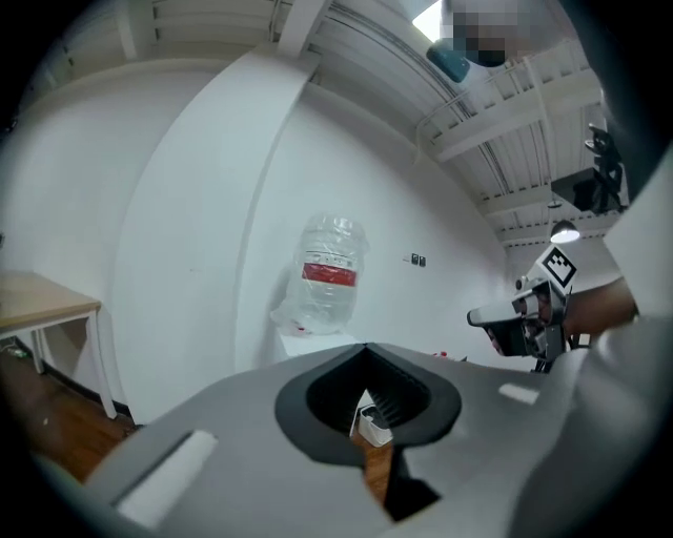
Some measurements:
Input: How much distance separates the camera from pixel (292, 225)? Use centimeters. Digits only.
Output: 85.4
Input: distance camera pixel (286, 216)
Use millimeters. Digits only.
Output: 839
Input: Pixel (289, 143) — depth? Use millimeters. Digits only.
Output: 878
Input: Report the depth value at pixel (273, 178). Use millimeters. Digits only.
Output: 815
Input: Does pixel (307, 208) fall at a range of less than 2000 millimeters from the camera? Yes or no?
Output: yes
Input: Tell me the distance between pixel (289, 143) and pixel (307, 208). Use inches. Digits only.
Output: 19.6
